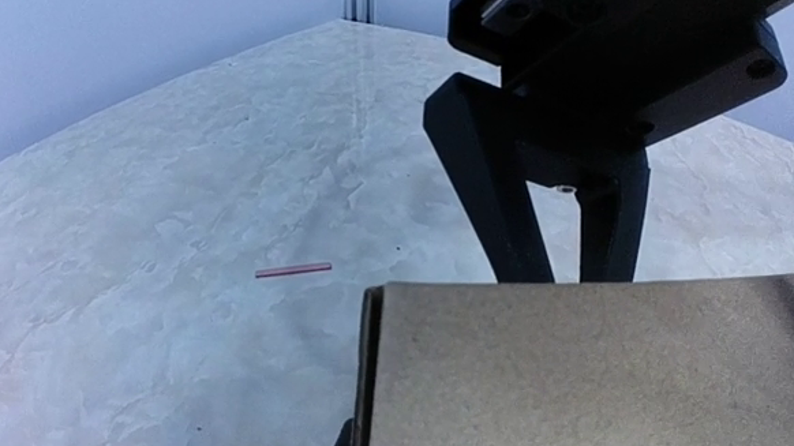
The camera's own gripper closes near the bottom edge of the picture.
In which lateral direction, left or right, does the cardboard at column 645, row 401 sit relative to the gripper?
right
wrist view, fingers at the cardboard at column 645, row 401, up or down?
up
Along the viewing direction, how far away is the cardboard at column 645, row 401? Measure in inches. Leave out the unit.
2.3
